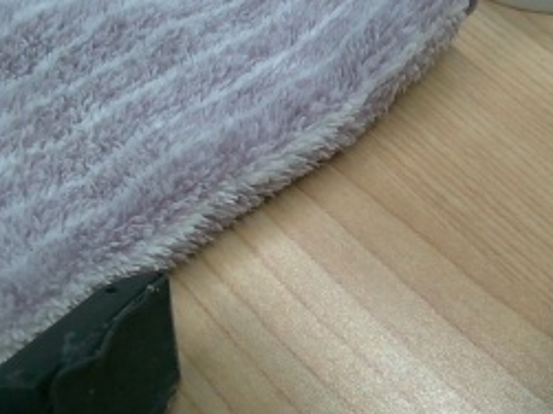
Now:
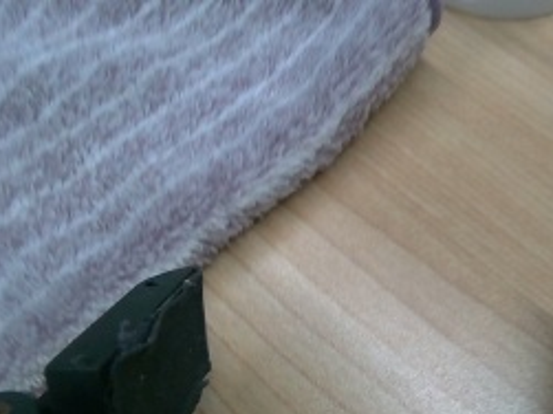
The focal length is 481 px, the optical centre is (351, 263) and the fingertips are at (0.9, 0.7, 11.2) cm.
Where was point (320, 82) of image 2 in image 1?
[347, 55]
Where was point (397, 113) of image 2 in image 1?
[424, 99]
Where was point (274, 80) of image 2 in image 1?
[295, 51]
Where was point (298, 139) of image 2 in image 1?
[320, 114]
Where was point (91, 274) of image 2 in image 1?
[80, 242]
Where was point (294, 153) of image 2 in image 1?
[314, 128]
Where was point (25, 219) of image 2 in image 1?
[10, 177]
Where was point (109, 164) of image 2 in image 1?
[108, 125]
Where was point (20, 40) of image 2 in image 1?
out of view
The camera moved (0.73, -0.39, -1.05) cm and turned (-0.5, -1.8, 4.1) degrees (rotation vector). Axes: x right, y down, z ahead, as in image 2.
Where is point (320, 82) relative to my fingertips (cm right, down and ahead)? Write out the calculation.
In image 1: (347, 55)
Lens distortion: small
Without the rotation = (347, 55) rotated by (0.5, 1.8, -4.1) degrees = (347, 50)
Shift in y = 50 - 82 = -32 px
Pixels from centre = 50 - 263 = -213 px
Depth = (focal length * move down - pixels from centre * move ahead) / shift = (481 * (-0.39) - (-213) * (-1.05)) / (-32) = (-187.59 - 223.65) / (-32) = -411.24 / (-32) = 12.9 cm
Right of the camera = (x - centre x) * depth / focal length = (320 - 351) * 12.9 / 481 = -0.8 cm
Down from the camera = (y - centre y) * depth / focal length = (82 - 263) * 12.9 / 481 = -4.9 cm
From the fingertips = (right, down, depth) - fingertips = (-0.8, -4.9, 12.9) - (0.9, 0.7, 11.2) = (-1.7, -5.6, 1.7) cm
Between the fingers? no
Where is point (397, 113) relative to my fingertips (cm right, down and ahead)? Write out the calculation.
In image 1: (424, 99)
Lens distortion: small
Without the rotation = (424, 99) rotated by (0.5, 1.8, -4.1) degrees = (428, 88)
Shift in x = 428 - 397 = 31 px
Pixels from centre = 428 - 351 = 77 px
Depth = (focal length * move right - pixels from centre * move ahead) / shift = (481 * 0.73 - 77 * (-1.05)) / 31 = (351.13 - (-80.85)) / 31 = 431.98 / 31 = 13.9 cm
Right of the camera = (x - centre x) * depth / focal length = (397 - 351) * 13.9 / 481 = 1.3 cm
Down from the camera = (y - centre y) * depth / focal length = (113 - 263) * 13.9 / 481 = -4.3 cm
From the fingertips = (right, down, depth) - fingertips = (1.3, -4.3, 13.9) - (0.9, 0.7, 11.2) = (0.4, -5.0, 2.7) cm
Between the fingers? no
